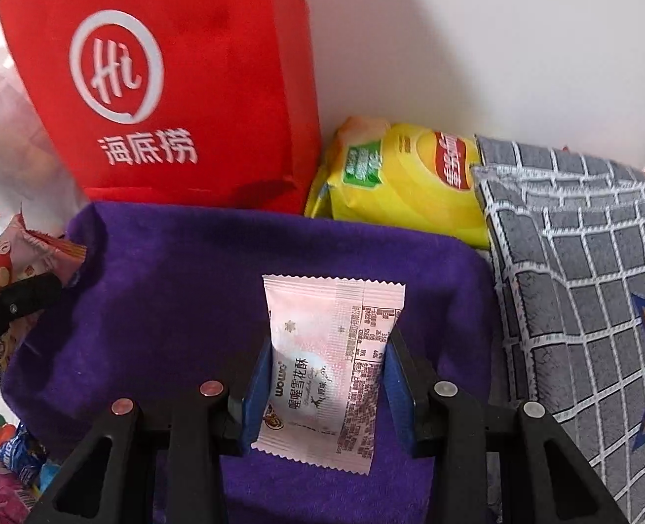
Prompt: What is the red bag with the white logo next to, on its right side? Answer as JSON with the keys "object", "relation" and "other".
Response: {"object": "red bag with white logo", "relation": "next to", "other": "yellow chips bag"}

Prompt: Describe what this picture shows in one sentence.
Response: A black gripper holds a small pale pink snack packet over a purple cloth surface, with a red bag, a yellow chips bag and a grey checked fabric item around it.

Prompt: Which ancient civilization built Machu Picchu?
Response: The Inca

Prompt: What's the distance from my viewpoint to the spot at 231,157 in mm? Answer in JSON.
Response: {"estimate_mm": 176}

